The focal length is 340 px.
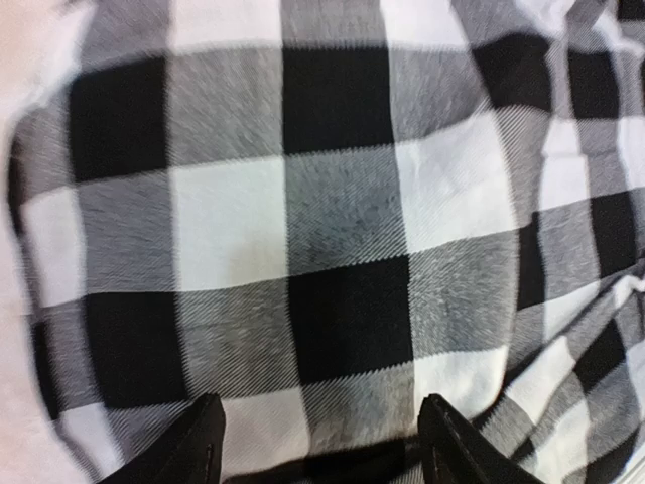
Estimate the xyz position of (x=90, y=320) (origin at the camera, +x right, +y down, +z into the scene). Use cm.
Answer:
(-7.8, 2.8, 9.6)

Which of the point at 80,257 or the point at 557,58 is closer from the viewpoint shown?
the point at 80,257

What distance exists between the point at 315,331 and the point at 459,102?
99 mm

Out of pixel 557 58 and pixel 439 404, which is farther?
pixel 557 58

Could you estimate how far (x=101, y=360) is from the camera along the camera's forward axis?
0.313 feet

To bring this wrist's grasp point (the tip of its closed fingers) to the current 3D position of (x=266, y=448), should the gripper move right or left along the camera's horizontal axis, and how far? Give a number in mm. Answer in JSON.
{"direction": "left", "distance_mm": 19}

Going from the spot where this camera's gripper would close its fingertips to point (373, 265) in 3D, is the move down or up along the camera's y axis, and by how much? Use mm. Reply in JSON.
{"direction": "up", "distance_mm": 43}

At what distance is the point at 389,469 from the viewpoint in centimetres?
10.8

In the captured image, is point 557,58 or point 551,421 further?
point 557,58

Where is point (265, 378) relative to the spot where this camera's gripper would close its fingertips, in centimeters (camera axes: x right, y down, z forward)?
(-1.8, -0.6, 1.3)

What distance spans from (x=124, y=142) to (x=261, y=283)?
0.068 metres

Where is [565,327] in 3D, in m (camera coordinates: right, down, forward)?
(0.111, 0.041, 0.124)

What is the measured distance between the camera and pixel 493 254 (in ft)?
0.366

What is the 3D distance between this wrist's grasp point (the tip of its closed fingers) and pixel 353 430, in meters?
0.026

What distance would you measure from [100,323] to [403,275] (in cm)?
10.4

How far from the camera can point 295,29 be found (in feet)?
0.367

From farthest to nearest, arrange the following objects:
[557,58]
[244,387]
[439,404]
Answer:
[557,58] → [244,387] → [439,404]

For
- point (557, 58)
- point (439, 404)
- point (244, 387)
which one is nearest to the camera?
point (439, 404)

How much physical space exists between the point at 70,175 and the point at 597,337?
9.20 inches

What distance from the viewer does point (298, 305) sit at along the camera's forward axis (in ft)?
0.359

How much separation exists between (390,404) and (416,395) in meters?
0.010

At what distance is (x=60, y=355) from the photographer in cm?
9.4

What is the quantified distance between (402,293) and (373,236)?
0.022 metres

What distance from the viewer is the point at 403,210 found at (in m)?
0.114

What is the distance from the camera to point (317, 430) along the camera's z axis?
10.7cm

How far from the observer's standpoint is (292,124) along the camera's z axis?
0.111m

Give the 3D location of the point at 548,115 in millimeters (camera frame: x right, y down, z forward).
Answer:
(102, -54, 124)
